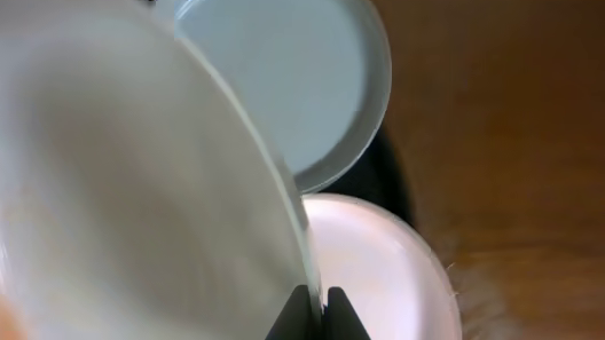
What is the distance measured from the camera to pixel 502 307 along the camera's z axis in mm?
298

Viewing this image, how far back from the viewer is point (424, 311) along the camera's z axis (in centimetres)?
28.7

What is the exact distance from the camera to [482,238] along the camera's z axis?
0.308 meters

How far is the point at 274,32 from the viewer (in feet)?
0.986

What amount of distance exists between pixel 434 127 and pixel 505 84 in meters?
0.089

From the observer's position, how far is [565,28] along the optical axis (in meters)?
0.365

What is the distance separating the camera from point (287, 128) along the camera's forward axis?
296 millimetres

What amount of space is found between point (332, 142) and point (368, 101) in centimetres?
4.4

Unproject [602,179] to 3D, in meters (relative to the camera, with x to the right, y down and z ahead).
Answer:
(0.281, 0.009, 0.334)

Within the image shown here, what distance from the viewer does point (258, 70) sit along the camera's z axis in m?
0.299

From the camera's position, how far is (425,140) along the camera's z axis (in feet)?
1.051

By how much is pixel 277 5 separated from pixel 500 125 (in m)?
0.223

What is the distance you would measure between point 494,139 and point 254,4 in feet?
0.783

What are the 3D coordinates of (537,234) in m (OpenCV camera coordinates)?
(0.206, 0.056, 0.315)

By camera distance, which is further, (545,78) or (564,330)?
(545,78)

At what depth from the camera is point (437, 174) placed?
0.315m

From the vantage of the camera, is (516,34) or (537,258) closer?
(537,258)

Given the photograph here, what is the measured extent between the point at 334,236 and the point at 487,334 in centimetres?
15.1

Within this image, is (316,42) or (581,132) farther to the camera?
(581,132)

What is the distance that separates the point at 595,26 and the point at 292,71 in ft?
1.073

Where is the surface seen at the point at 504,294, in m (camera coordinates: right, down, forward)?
(0.168, 0.104, 0.301)
